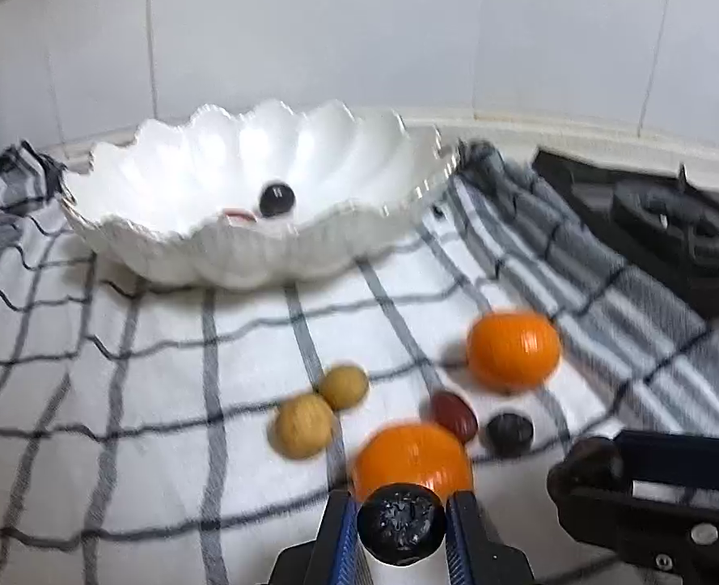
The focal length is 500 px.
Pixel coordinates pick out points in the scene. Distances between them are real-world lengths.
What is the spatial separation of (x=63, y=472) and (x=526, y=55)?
565mm

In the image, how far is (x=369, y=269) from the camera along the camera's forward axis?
0.331 meters

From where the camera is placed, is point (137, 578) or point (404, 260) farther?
point (404, 260)

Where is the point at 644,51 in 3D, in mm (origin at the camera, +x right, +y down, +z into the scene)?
(350, -328, 508)

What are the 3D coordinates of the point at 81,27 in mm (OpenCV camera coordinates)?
(-271, -270, 379)

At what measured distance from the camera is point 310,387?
9.35 inches

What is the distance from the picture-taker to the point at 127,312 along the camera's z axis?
0.287 meters

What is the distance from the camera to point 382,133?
429 millimetres

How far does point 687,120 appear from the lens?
1.891ft

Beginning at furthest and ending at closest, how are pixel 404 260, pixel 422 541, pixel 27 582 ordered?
1. pixel 404 260
2. pixel 27 582
3. pixel 422 541

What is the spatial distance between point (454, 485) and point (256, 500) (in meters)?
0.079

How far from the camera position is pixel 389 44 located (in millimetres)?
469

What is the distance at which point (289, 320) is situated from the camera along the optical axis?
28.3 centimetres

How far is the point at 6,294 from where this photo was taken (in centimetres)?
29.9

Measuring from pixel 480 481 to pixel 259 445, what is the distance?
9.7cm

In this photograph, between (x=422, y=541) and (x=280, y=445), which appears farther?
(x=280, y=445)

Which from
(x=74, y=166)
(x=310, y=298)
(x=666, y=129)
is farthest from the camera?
(x=666, y=129)

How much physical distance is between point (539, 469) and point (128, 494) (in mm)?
178

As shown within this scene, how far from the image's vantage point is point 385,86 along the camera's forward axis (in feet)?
1.621

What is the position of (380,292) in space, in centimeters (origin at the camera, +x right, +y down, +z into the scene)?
(1.3, 0.0, 30.7)

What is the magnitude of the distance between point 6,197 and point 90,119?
11.7cm

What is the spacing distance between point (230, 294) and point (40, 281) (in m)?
0.167

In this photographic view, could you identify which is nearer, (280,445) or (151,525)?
(151,525)
